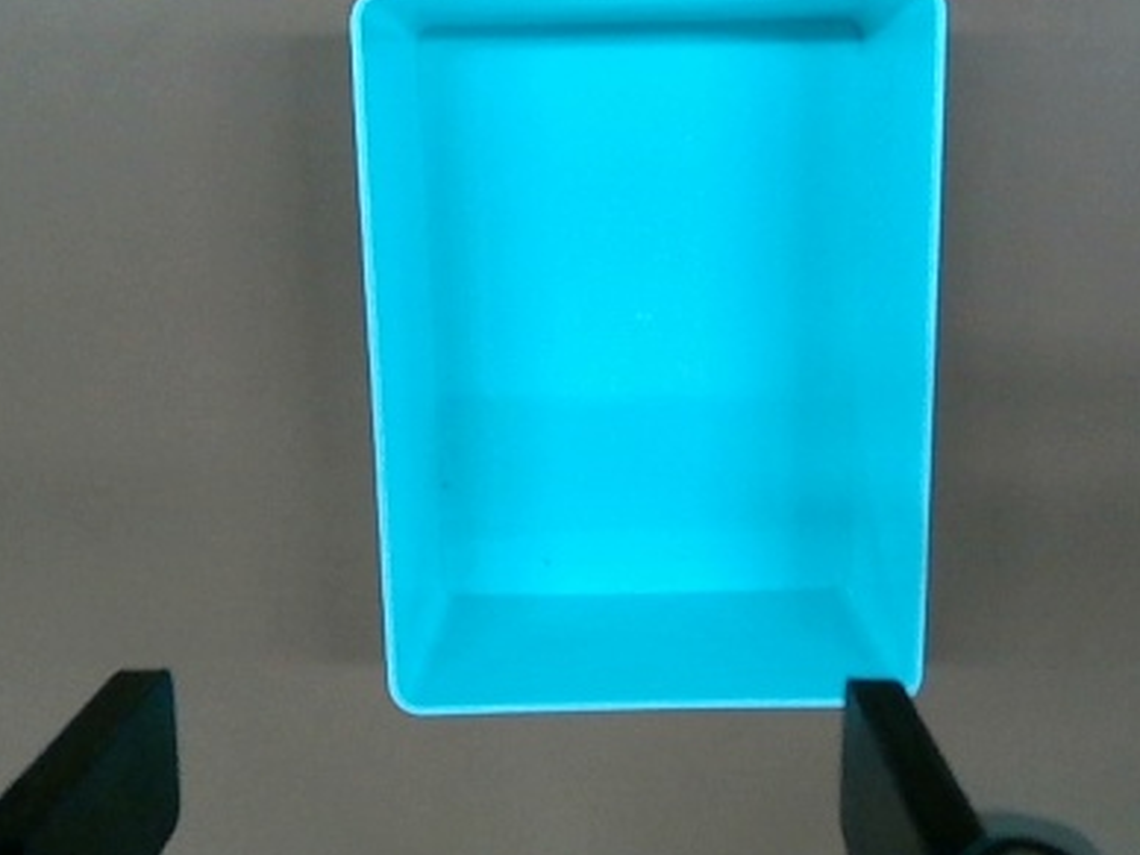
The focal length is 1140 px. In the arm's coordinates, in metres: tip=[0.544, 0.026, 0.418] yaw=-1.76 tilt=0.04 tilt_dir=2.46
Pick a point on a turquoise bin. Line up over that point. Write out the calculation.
Turquoise bin: at (650, 198)
Going straight down, the gripper lands at: (580, 285)
Offset right in the picture ≈ 0.035 m
Offset up in the picture ≈ 0.043 m
Picture right, in the arm's axes = (cos(yaw), sin(yaw)) = (cos(-1.76), sin(-1.76)) = (-0.188, -0.982)
Picture up, in the arm's axes = (-sin(yaw), cos(yaw)) = (0.982, -0.188)
Move = offset right × picture right + offset up × picture up = 0.035 × (-0.188, -0.982) + 0.043 × (0.982, -0.188) = (0.036, -0.042) m
New position = tip + move = (0.544, 0.026) + (0.036, -0.042) = (0.580, -0.016) m
Length of the move = √(0.036² + (-0.042)²) = 0.055 m
Lined up before moving (within 0.02 m)? 0.055 ≥ 0.02, so no
